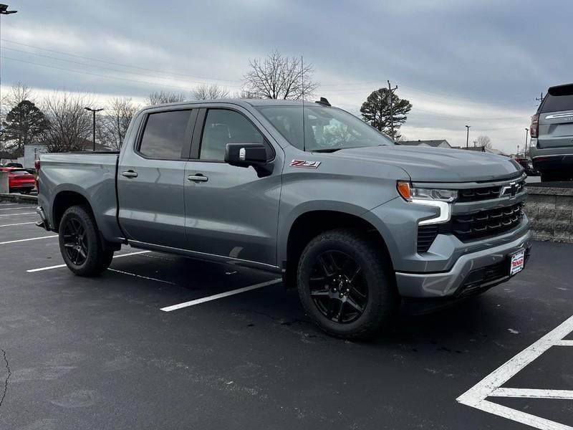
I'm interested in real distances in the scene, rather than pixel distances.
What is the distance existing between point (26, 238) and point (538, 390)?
9370 millimetres

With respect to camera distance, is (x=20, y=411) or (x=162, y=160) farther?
(x=162, y=160)

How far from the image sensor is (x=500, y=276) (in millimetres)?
3955

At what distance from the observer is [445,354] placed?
12.6 feet

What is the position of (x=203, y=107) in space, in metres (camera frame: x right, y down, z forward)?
(-0.81, -1.06, 5.21)

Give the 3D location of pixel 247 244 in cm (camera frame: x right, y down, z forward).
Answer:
(-34, 25, 459)

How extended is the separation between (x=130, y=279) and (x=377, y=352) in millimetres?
3508

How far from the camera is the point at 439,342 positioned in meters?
4.11

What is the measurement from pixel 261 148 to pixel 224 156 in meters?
0.60

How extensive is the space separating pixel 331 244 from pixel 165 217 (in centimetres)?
198

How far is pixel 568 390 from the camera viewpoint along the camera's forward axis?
317 centimetres

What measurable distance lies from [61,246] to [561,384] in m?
5.58

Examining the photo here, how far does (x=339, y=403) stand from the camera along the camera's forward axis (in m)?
3.09

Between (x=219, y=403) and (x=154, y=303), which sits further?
(x=154, y=303)

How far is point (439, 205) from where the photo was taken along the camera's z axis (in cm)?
361

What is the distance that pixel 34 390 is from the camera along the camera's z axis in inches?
129

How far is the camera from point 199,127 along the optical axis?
16.9ft

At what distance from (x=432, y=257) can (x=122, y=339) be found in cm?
248

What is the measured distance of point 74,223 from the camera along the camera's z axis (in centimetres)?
635

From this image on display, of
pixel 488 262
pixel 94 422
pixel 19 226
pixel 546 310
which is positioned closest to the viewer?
pixel 94 422

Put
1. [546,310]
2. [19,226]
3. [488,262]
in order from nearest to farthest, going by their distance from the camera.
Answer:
[488,262] → [546,310] → [19,226]

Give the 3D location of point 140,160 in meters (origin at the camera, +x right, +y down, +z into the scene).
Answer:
(-1.53, -0.57, 5.55)

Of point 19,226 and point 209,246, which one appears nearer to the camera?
point 209,246
